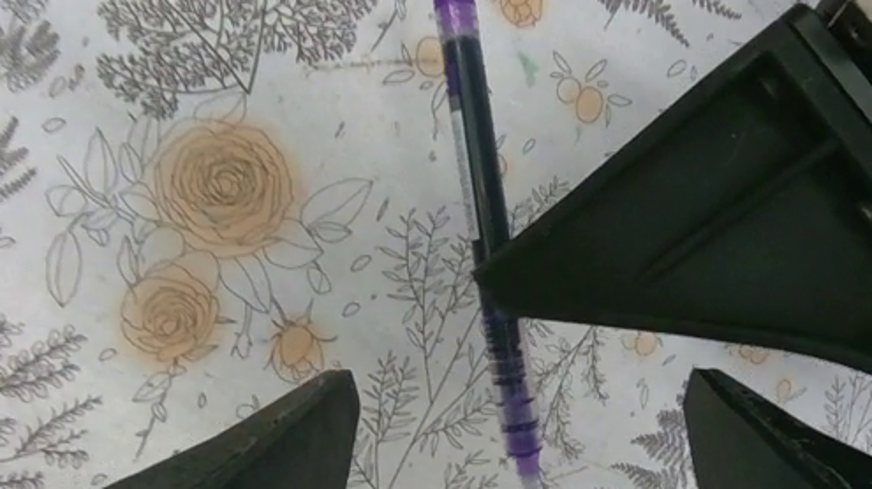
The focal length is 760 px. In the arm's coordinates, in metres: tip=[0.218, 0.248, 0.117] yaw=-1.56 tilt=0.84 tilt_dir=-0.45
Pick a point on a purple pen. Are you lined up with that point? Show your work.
Purple pen: pixel (518, 431)
Where the gripper would land if it went straight down: (369, 302)
Error right in the image ≈ 0.013 m
Error up in the image ≈ -0.019 m
Image right, in the arm's axes = (cos(yaw), sin(yaw)) = (cos(-1.56), sin(-1.56)) = (0.011, -1.000)
Image up, in the arm's axes = (-sin(yaw), cos(yaw)) = (1.000, 0.011)
Move = error right × image right + error up × image up = 0.013 × (0.011, -1.000) + (-0.019) × (1.000, 0.011) = (-0.019, -0.013) m
Goal = tip + move = (0.218, 0.248) + (-0.019, -0.013) = (0.199, 0.235) m
Distance to move = √((-0.019)² + (-0.013)²) = 0.023 m
Lined up (within 0.02 m)? 0.023 ≥ 0.02, so no
